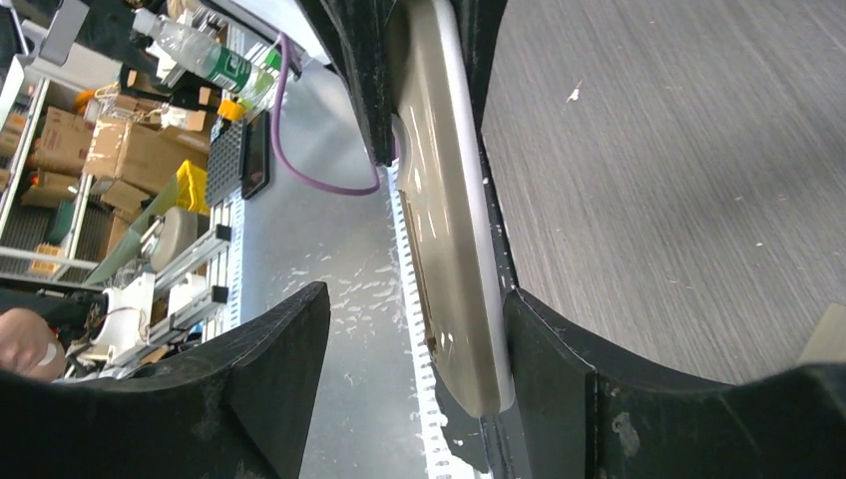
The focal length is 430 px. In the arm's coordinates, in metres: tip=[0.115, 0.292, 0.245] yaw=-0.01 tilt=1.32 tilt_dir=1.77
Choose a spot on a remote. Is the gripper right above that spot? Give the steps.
Remote: at (449, 230)
Where the gripper would land: (615, 351)
Error right in the picture ≈ 0.028 m (measured parallel to the ground, though from here the point appears left of the landing spot)
Error up in the picture ≈ 0.009 m
Picture right, in the arm's axes = (cos(yaw), sin(yaw)) = (cos(-0.01), sin(-0.01)) = (1.000, -0.010)
Picture up, in the arm's axes = (-sin(yaw), cos(yaw)) = (0.010, 1.000)
Move = error right × picture right + error up × picture up = 0.028 × (1.000, -0.010) + 0.009 × (0.010, 1.000) = (0.028, 0.009) m
New position = tip + move = (0.115, 0.292) + (0.028, 0.009) = (0.143, 0.301) m
Length of the move = √(0.028² + 0.009²) = 0.029 m
Lined up (within 0.02 m)? 0.029 ≥ 0.02, so no
